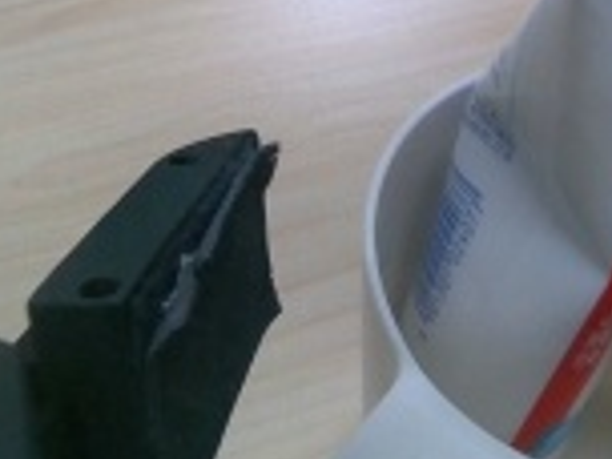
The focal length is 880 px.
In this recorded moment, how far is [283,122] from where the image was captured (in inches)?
10.39

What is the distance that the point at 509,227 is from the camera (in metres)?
0.13

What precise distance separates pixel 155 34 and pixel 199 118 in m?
0.04

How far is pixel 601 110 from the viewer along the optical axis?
0.11m

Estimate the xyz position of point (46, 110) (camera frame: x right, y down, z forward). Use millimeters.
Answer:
(-74, -35, 269)

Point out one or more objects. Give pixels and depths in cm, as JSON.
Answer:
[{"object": "mug", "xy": [408, 255], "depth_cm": 15.4}, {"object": "tube", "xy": [609, 90], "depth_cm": 10.8}]

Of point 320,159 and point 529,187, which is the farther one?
point 320,159

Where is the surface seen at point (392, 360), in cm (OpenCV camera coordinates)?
(1.1, 1.6, 11.1)

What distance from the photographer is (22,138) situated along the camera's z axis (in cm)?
26.3

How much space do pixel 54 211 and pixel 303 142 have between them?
0.228 ft

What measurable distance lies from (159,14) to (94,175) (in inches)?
2.64

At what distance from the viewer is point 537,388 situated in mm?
135

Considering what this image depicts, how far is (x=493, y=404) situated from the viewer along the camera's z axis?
14.0 cm

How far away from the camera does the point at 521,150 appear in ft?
0.41

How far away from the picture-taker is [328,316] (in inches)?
8.97

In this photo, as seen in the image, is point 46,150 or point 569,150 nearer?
point 569,150

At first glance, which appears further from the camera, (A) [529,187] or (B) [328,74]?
(B) [328,74]

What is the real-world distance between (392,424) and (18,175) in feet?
0.58
